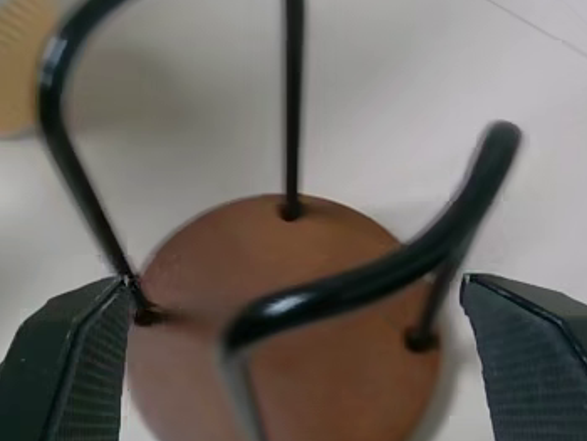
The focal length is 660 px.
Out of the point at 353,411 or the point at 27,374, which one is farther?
the point at 353,411

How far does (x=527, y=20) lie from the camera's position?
1.018ft

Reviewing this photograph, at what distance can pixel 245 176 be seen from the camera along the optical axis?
10.42 inches

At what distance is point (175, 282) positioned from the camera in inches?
9.23

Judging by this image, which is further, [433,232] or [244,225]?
[244,225]

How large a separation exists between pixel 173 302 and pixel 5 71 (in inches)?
4.28

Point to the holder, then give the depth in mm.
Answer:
(284,327), 104 mm

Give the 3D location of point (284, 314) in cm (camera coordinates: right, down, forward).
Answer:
(-0.2, 1.4, 10.2)

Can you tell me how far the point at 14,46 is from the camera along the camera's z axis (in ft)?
0.78

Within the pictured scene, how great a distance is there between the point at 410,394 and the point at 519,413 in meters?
0.13

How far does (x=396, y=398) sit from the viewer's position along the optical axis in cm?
21.4

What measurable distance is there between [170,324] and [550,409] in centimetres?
16.4

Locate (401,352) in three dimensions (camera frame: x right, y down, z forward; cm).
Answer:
(3.5, 4.4, 22.2)

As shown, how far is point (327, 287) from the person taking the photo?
0.10m

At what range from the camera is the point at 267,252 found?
24.1 cm

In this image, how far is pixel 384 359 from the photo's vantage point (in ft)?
0.73
